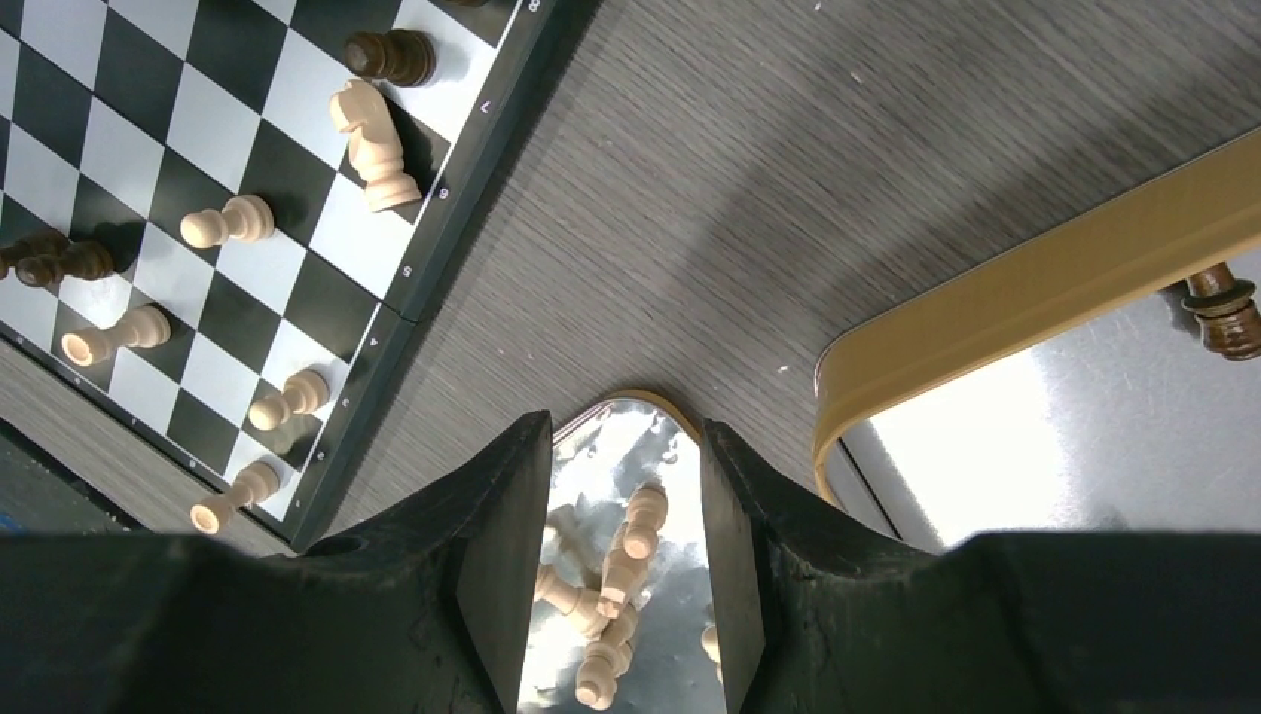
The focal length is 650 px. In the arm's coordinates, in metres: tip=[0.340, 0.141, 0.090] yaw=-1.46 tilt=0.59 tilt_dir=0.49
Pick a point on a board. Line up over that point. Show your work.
Board: pixel (164, 92)
Going straight down, the gripper lands at: (681, 335)
Offset right in the image ≈ -0.180 m
Offset up in the image ≈ 0.079 m
Image right, in the arm's axes = (cos(yaw), sin(yaw)) = (cos(-1.46), sin(-1.46)) = (0.111, -0.994)
Image up, in the arm's axes = (-sin(yaw), cos(yaw)) = (0.994, 0.111)
Move = offset right × image right + offset up × image up = -0.180 × (0.111, -0.994) + 0.079 × (0.994, 0.111) = (0.059, 0.188) m
Target = tip + move = (0.340, 0.141) + (0.059, 0.188) = (0.399, 0.329) m
Length of the move = √(0.059² + 0.188²) = 0.197 m
Lined up to begin with (within 0.02 m)? 0.197 ≥ 0.02, so no
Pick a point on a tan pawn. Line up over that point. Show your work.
Tan pawn: pixel (142, 327)
Going straight down, the gripper lands at: (681, 335)
Offset right in the image ≈ -0.212 m
Offset up in the image ≈ -0.006 m
Image right, in the arm's axes = (cos(yaw), sin(yaw)) = (cos(-1.46), sin(-1.46)) = (0.111, -0.994)
Image up, in the arm's axes = (-sin(yaw), cos(yaw)) = (0.994, 0.111)
Move = offset right × image right + offset up × image up = -0.212 × (0.111, -0.994) + (-0.006) × (0.994, 0.111) = (-0.029, 0.210) m
Target = tip + move = (0.340, 0.141) + (-0.029, 0.210) = (0.311, 0.351) m
Length of the move = √((-0.029)² + 0.210²) = 0.212 m
Lined up to begin with (within 0.02 m)? 0.212 ≥ 0.02, so no
